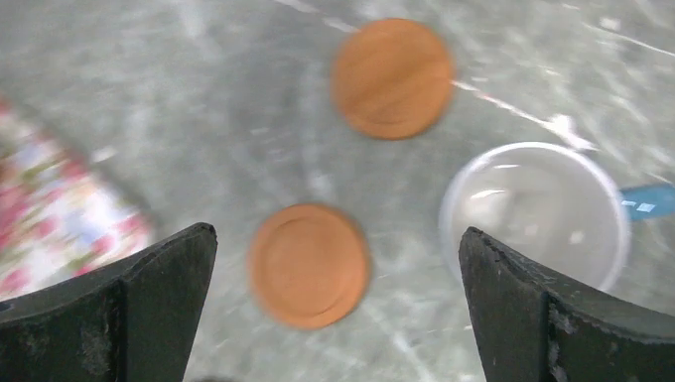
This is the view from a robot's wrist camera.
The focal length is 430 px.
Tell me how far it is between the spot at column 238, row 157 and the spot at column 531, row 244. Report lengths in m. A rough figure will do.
around 0.22 metres
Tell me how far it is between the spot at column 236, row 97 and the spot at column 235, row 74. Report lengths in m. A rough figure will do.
around 0.02 metres
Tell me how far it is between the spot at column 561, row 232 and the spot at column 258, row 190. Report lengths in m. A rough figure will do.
around 0.21 metres
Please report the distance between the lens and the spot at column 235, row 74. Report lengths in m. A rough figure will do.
around 0.34 metres
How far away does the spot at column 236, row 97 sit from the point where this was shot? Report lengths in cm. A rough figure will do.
around 34 centimetres
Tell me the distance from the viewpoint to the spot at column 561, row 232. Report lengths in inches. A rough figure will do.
around 11 inches
